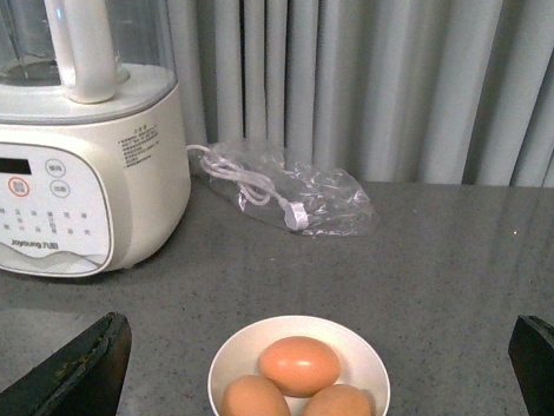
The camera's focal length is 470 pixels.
### How far into the scene is the spot at (90,40), counting from the camera in inches?
About 14.4 in.

### Could you estimate how far the spot at (147,252) is from the camera in inches?
About 18.4 in.

### Hey, which is nearer the camera, the spot at (449,281) or the spot at (424,2)?
The spot at (449,281).

### Using depth, how far is the spot at (535,191) from the spot at (424,2) in inches?
About 11.9 in.

### Checking: how far is the spot at (5,236) from the spot at (90,40) in inches?
About 7.7 in.

### How far does the spot at (535,191) lie from the point of view of this shot in inches?
About 25.9 in.

